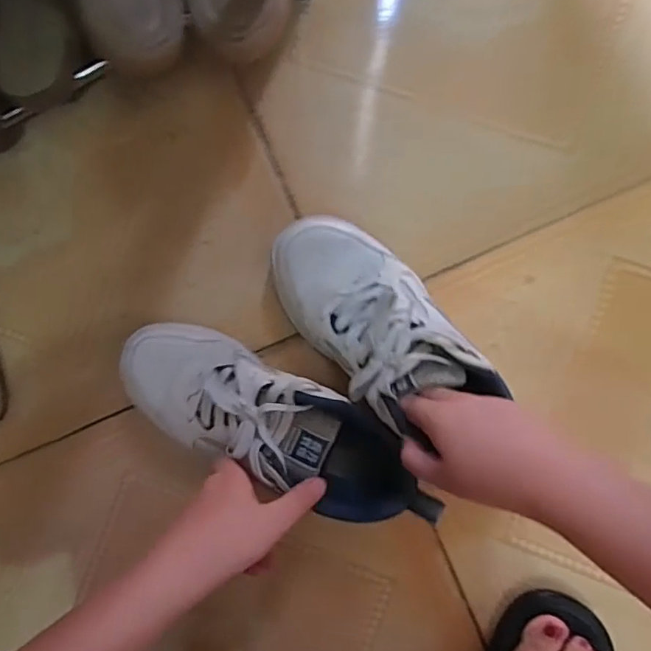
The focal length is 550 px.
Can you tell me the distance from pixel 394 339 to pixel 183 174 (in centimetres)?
26.9

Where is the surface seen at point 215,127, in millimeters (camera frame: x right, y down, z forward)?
(-107, -188, 533)

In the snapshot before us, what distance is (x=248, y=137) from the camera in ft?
1.763

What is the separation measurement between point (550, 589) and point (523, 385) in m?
0.188

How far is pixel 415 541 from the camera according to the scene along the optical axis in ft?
1.672

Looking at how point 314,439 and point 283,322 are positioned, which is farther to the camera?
point 283,322

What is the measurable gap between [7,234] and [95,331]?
12.7 centimetres

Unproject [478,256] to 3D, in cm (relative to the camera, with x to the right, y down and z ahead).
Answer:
(13.9, -6.3, 54.5)

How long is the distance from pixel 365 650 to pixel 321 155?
0.475 meters

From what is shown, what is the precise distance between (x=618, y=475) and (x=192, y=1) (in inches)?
17.86

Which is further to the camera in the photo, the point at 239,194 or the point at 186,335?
the point at 239,194

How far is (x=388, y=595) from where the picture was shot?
507 mm

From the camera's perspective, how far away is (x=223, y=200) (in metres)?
0.532

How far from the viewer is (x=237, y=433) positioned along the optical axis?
436 mm

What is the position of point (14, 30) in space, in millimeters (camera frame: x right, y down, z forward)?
(-259, -245, 446)

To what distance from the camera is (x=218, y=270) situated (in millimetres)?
533

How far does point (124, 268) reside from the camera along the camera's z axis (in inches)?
20.93

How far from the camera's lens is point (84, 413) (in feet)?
1.762

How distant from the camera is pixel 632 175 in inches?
21.63

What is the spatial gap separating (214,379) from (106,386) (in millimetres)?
164

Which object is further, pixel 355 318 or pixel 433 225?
pixel 433 225
